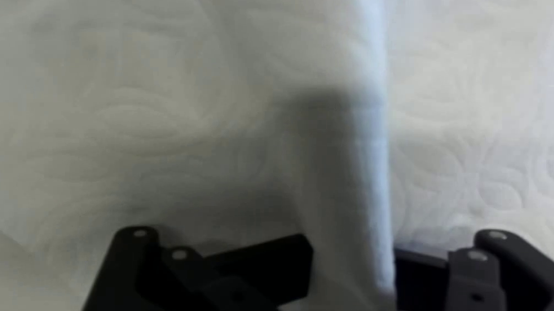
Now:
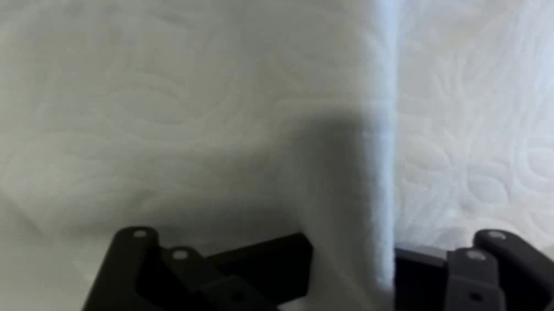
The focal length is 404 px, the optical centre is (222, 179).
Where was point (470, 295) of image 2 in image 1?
on the gripper
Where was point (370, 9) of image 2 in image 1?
out of view
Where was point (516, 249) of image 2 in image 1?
on the gripper
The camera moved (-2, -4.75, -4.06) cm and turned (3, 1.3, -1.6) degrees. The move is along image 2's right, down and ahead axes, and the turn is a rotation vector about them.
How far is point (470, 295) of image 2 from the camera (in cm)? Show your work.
In image 1: it moves with the camera, so can't triangulate
Estimated depth ≈ 9.0 cm
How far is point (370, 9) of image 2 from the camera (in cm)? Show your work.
In image 1: out of view, so can't triangulate
Estimated depth ≈ 11.2 cm
